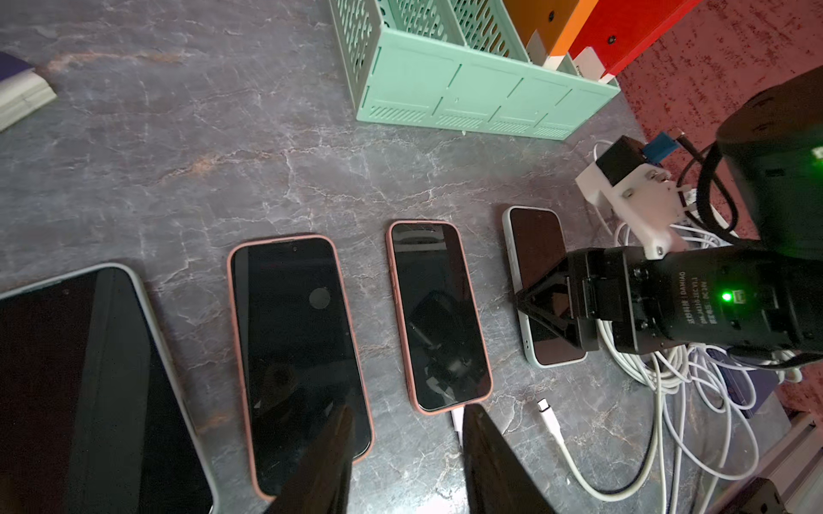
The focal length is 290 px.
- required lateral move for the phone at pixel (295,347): left
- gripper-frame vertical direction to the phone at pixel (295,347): down
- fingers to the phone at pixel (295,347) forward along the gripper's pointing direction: 8.6 centimetres
